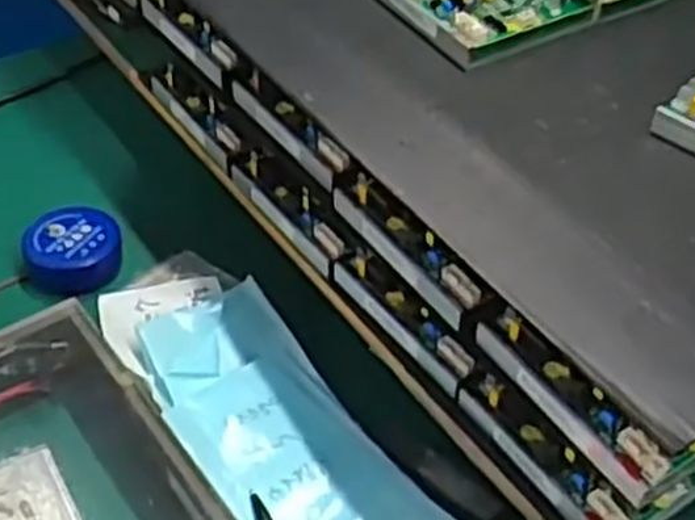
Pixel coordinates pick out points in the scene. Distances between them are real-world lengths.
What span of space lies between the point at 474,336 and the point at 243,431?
0.584ft

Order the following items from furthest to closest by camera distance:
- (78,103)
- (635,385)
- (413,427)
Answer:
1. (78,103)
2. (413,427)
3. (635,385)

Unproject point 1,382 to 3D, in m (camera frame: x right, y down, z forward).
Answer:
(-0.196, 0.070, 0.550)

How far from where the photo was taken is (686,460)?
42.8cm

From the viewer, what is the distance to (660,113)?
498 mm

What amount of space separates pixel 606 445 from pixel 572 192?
0.407 ft

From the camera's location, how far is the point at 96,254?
67.5 cm

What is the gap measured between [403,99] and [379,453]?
0.698 ft

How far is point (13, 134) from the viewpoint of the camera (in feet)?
2.60

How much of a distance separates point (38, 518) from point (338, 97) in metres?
0.27

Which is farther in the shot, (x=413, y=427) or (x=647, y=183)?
(x=413, y=427)

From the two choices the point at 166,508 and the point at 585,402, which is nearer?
the point at 585,402

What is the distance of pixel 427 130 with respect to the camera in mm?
505

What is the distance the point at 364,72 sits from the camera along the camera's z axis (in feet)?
1.78

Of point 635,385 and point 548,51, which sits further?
point 548,51

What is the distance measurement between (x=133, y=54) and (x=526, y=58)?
13.60 inches

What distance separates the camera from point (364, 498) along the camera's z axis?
1.833 feet

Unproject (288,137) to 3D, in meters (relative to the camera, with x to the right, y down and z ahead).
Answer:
(-0.035, -0.073, 0.576)

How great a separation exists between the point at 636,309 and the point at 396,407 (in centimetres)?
22.5

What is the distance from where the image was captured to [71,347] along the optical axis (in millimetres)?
584

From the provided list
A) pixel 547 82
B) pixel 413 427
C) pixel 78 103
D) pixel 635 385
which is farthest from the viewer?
pixel 78 103

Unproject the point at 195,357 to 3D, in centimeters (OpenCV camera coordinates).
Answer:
(-9.7, 6.2, 61.9)

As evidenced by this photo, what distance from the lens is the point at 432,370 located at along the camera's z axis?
1.777ft
